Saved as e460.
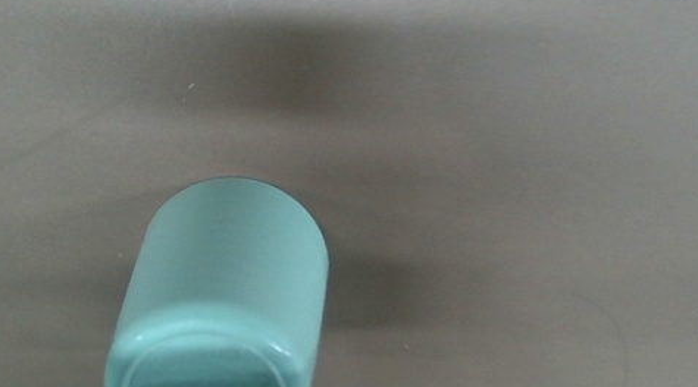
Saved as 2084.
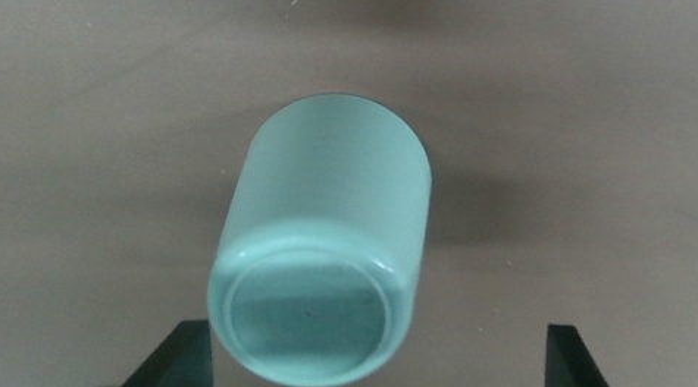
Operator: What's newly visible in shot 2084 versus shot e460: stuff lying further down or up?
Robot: down
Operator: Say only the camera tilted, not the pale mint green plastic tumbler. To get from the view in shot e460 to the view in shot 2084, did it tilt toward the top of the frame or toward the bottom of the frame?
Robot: toward the bottom of the frame
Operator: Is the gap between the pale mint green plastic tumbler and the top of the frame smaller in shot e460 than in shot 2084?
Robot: no
